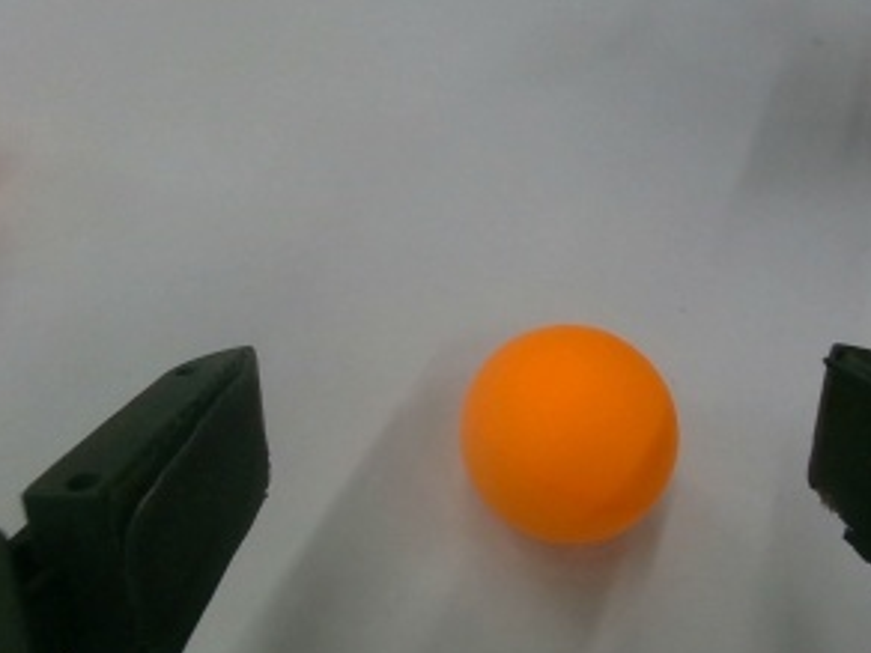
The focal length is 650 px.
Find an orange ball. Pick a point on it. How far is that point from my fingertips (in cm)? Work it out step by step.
Where the fingertips would meet: pixel (527, 380), depth ≈ 11.4 cm
Orange ball: pixel (571, 418), depth ≈ 10.6 cm
Forward = object depth - fingertip depth = 10.6 - 11.4 = -0.8 cm
Right of the fingertips ≈ 0.7 cm
Down from the fingertips ≈ 0.6 cm
Total distance = sqrt(forward^2 + right^2 + down^2) = sqrt((-0.8)^2 + 0.7^2 + 0.6^2) = 1.2 cm
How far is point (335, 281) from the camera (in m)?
0.164
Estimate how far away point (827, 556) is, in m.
0.133
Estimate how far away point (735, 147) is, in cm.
22.1
